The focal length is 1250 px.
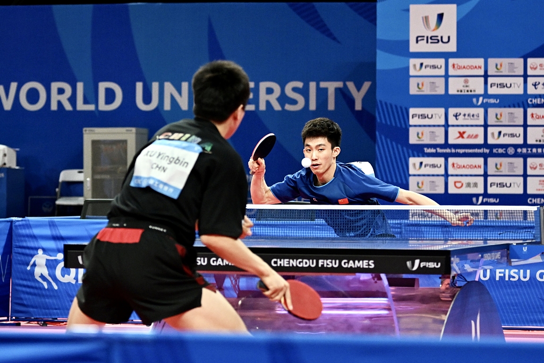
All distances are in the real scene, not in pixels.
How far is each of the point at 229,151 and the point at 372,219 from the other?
390cm

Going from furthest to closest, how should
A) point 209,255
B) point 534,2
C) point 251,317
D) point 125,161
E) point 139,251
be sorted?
point 125,161
point 534,2
point 251,317
point 209,255
point 139,251

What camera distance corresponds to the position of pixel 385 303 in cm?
688

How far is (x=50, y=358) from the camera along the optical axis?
3.02m

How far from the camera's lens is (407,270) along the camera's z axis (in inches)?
218

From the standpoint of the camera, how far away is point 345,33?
21.3m

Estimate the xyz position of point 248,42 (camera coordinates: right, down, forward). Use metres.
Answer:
(-0.41, -2.41, 21.69)

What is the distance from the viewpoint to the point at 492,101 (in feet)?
54.2

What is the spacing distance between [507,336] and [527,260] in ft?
13.6

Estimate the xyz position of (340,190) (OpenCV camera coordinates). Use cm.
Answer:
(48, 6, 873)

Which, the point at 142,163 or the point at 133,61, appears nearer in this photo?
the point at 142,163

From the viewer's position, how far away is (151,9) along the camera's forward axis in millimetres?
21797

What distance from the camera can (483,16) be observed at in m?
16.4

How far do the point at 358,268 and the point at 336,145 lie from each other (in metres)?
3.34

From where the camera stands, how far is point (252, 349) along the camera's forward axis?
9.73 feet

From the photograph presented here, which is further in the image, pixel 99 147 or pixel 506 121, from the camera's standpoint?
pixel 99 147

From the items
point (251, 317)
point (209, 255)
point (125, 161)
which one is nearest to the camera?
point (209, 255)

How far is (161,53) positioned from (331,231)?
1372 centimetres

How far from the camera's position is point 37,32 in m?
22.3

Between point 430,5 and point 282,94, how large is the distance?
5.62m

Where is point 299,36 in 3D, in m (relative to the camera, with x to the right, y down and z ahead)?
(0.48, -2.48, 21.44)

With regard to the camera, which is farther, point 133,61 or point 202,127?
point 133,61

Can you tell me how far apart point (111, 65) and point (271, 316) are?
1572 cm
